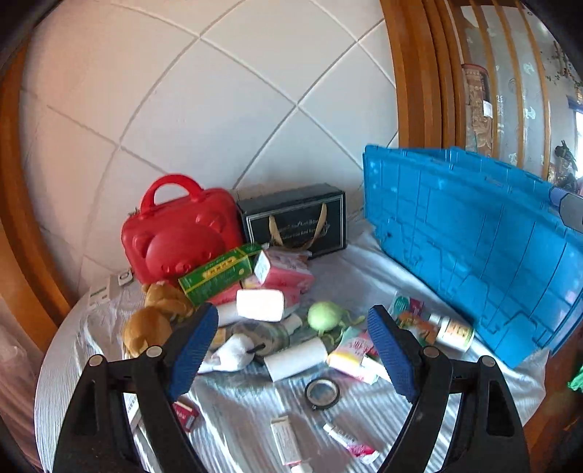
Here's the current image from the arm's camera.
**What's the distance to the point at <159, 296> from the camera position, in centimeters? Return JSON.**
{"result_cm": 39.5}

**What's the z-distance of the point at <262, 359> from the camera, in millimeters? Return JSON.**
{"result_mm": 370}

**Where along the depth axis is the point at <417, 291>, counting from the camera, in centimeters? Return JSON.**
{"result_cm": 45.2}

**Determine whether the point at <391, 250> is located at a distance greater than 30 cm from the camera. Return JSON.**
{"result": true}

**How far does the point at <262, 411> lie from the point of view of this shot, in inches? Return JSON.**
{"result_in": 11.1}

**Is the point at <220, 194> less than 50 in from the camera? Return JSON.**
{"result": true}

